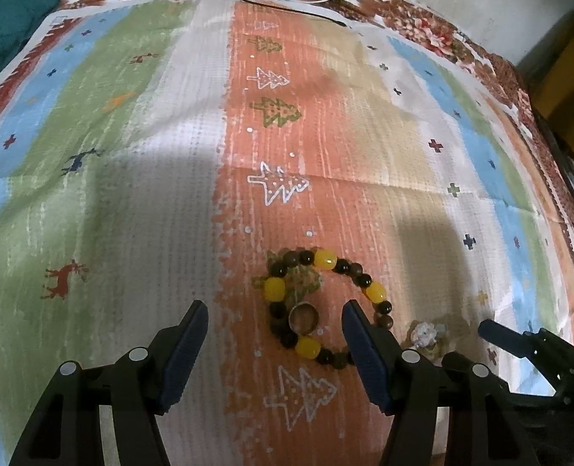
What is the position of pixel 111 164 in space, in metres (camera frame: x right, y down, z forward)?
(-0.115, -0.047, 0.138)

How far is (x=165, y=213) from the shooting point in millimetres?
146

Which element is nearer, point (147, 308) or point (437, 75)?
point (147, 308)

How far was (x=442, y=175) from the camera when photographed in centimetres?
23.7

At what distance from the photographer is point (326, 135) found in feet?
0.684

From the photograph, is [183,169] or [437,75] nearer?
[183,169]

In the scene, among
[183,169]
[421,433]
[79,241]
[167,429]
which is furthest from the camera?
[183,169]

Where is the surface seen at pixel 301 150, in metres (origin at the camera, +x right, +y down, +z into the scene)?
(0.011, -0.064, 0.194)

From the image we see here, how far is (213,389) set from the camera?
0.114 metres

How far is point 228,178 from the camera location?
0.167 m

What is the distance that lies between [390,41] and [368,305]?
1.705 feet

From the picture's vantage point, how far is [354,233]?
0.582 feet

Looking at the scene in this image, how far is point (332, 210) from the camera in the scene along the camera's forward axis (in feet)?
0.590

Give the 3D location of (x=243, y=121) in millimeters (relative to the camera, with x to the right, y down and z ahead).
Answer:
(-32, -85, 181)

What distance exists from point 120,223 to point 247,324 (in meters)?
0.098

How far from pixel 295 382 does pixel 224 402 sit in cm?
4.1

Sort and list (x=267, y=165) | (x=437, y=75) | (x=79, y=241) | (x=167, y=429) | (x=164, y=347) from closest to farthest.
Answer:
1. (x=164, y=347)
2. (x=167, y=429)
3. (x=79, y=241)
4. (x=267, y=165)
5. (x=437, y=75)

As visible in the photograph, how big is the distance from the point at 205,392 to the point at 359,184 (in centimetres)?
18.0

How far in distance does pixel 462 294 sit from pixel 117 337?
25.9cm

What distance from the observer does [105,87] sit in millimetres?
173

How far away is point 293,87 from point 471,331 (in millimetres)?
286

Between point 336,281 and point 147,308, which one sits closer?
point 147,308

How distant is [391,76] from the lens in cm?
31.1
